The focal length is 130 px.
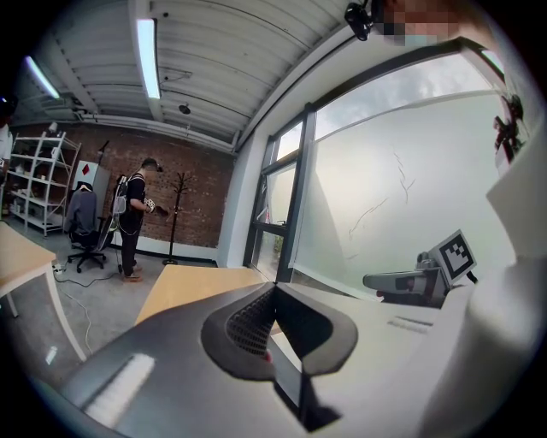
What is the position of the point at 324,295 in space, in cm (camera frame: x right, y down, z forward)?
(3.8, 5.8, 8.6)

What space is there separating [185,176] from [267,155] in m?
1.788

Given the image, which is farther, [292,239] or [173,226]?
[173,226]

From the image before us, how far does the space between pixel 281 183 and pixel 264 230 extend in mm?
670

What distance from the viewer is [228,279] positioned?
729 millimetres

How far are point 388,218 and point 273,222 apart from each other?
4.421 feet

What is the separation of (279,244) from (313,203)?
73.8 cm

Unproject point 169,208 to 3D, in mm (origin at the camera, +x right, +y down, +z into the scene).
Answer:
(-2117, -213, 2206)

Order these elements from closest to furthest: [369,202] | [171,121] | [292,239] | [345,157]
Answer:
[369,202] → [345,157] → [292,239] → [171,121]

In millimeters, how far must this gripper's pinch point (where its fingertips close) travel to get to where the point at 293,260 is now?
1111

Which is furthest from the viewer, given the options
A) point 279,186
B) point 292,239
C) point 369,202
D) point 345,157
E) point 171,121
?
point 171,121

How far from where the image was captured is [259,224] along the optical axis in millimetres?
1766

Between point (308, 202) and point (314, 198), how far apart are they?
0.075m

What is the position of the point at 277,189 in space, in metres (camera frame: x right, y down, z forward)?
(0.049, -0.411, 1.779)

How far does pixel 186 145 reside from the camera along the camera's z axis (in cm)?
225.5

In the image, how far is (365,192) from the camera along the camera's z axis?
72.1 centimetres

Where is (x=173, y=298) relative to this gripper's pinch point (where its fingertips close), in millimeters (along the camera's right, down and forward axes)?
(-429, 282, 296)

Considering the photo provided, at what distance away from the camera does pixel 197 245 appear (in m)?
2.543

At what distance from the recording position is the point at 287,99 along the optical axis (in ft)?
4.044

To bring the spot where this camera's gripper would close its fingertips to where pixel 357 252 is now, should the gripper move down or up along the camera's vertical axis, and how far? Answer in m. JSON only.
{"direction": "down", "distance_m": 0.159}

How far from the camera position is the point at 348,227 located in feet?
2.601

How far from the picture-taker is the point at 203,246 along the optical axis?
2613mm

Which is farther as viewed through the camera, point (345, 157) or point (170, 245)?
point (170, 245)

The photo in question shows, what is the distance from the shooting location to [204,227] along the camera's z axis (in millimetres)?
2603

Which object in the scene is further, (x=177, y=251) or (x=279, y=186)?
(x=177, y=251)

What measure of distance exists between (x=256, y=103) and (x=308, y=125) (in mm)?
1107

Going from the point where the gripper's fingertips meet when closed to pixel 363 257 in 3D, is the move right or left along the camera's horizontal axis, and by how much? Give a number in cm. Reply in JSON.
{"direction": "right", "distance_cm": 53.3}
